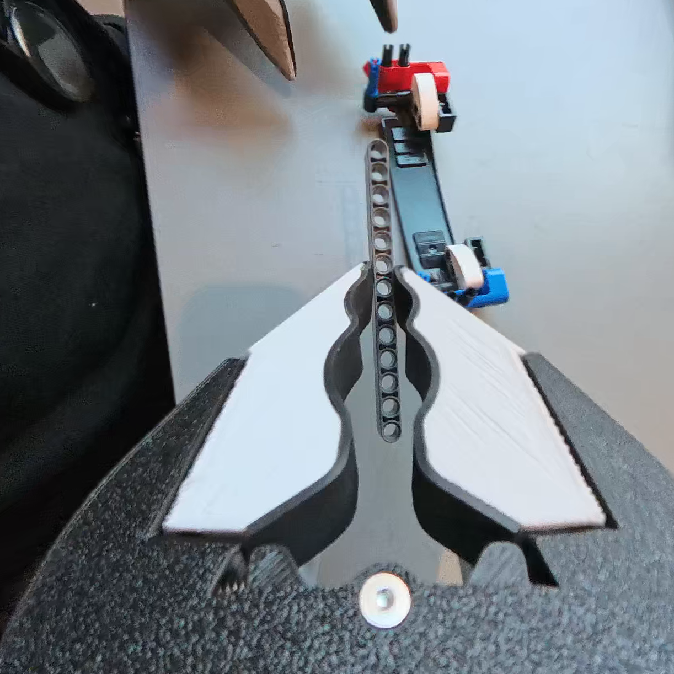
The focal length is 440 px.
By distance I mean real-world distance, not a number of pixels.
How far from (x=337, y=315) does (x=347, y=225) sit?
0.341 feet

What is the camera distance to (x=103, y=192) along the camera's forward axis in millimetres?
178

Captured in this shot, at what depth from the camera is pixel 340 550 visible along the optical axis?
0.579 ft

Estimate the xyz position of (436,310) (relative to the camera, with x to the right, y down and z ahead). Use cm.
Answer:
(2.6, -0.7, 10.9)

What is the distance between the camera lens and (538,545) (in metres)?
0.060

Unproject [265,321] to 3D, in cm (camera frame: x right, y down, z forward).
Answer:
(-2.8, -0.8, 19.2)

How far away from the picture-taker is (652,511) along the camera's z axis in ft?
0.203

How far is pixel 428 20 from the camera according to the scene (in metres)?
0.231

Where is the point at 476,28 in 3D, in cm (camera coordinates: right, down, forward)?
(7.9, -17.4, 23.3)

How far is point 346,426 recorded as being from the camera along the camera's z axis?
8.0 centimetres

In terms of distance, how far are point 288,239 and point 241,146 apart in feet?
0.164

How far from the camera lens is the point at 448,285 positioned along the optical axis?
18.7 centimetres

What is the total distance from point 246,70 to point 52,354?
15.4 cm

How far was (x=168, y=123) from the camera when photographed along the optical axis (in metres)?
0.206

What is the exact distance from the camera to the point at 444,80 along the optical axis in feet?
0.646
